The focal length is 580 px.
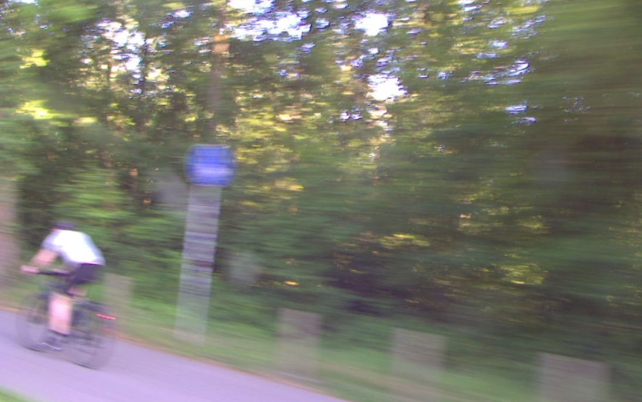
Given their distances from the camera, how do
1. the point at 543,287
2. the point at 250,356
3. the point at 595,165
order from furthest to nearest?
the point at 595,165 > the point at 543,287 > the point at 250,356

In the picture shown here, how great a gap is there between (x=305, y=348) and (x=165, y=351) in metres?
2.23

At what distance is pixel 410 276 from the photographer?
11.2 metres

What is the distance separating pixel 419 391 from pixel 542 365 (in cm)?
211

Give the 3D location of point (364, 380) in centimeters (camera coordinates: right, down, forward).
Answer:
(57, 225, 735)

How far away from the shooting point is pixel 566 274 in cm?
842

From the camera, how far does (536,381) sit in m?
7.49

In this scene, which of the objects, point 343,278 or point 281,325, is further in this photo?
point 343,278

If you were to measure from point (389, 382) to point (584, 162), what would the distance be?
3984 mm

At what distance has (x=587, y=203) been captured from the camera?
348 inches

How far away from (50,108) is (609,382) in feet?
77.5

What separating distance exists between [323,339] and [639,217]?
17.8ft

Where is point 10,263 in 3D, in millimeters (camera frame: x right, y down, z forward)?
(-6195, 1209, 11455)

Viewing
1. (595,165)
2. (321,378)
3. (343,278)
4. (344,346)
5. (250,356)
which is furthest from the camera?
(343,278)

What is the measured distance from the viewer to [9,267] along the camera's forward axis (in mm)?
11457

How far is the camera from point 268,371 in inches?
295

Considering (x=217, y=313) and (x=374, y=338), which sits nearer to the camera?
(x=374, y=338)

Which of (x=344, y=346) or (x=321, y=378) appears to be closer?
(x=321, y=378)

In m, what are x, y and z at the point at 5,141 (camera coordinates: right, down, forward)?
(-5.83, -1.03, 10.88)

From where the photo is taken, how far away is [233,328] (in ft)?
35.0

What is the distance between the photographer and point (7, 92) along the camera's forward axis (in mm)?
11178

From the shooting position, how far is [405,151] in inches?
401

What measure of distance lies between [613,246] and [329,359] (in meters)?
4.19
